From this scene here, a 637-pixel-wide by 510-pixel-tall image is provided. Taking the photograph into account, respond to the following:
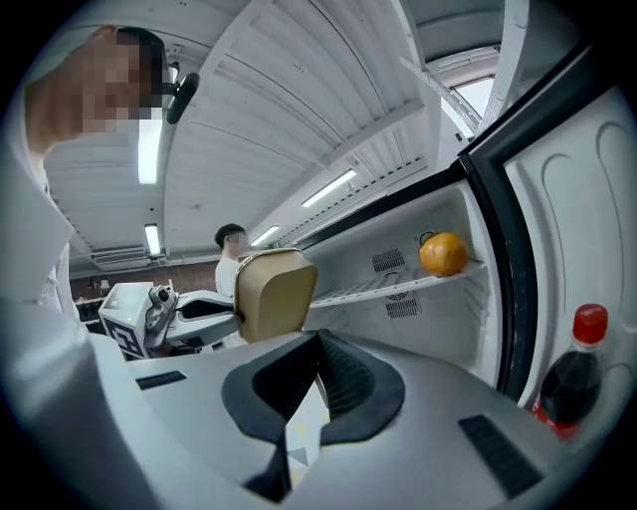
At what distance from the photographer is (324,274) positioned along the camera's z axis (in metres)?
0.457

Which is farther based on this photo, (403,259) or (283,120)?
(283,120)

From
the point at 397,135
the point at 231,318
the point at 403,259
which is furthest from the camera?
the point at 397,135

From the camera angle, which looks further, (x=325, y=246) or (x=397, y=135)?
(x=397, y=135)

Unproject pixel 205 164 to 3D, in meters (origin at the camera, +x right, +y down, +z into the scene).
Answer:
(-1.482, -1.162, 1.508)

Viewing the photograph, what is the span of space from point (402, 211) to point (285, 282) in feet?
0.616

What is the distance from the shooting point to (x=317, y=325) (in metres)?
0.371

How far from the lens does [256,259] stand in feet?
0.551

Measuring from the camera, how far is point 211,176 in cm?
174.5

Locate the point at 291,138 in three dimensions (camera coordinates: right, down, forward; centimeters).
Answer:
(-36.9, -149.8, 166.0)

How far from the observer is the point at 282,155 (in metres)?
1.908

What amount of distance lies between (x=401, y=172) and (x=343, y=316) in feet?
12.607

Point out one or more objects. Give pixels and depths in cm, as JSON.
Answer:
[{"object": "container", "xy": [275, 292], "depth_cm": 16.5}]

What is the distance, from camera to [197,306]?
0.589 ft

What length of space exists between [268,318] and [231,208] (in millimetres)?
3182

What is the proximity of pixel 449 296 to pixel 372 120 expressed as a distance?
7.866 ft

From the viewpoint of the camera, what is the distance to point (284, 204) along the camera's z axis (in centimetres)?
290.5

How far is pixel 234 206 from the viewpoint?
105.00 inches
